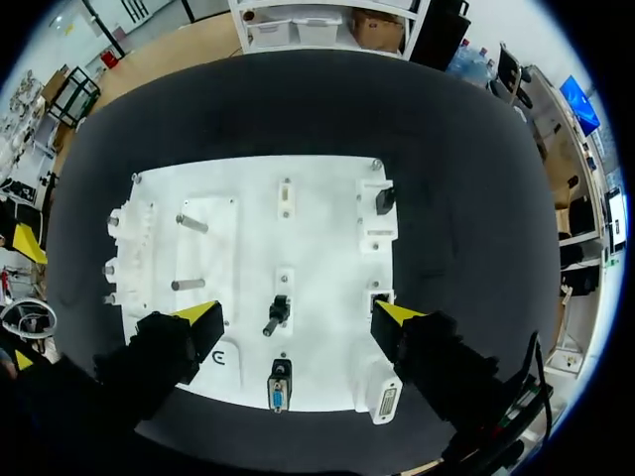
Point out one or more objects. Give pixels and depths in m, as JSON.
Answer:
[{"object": "smaller black plug", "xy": [276, 313], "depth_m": 0.131}, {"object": "flat white plastic board", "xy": [317, 188], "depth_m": 0.187}, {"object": "white multi-pin plug", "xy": [384, 399], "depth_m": 0.098}]

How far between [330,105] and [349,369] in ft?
0.907

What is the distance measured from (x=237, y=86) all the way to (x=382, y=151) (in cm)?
20.8

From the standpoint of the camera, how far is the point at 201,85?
0.755ft

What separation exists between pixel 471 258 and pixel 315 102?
25.1cm

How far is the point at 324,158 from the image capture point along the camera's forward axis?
0.193 m

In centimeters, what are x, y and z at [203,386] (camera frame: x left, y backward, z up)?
(10.6, -15.4, -16.0)

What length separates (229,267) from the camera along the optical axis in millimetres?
172

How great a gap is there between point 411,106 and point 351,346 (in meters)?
0.285

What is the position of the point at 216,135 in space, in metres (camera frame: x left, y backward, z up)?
(0.103, -0.209, 0.112)

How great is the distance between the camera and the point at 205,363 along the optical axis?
159mm

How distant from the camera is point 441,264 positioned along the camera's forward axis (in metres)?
0.176

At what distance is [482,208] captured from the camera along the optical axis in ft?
0.606

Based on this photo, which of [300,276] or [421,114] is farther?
[421,114]

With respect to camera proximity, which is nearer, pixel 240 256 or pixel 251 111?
pixel 240 256

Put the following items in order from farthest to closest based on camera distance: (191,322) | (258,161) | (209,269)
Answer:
(258,161) → (209,269) → (191,322)

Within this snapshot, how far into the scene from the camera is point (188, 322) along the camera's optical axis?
0.068 m

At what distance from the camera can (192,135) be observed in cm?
21.1
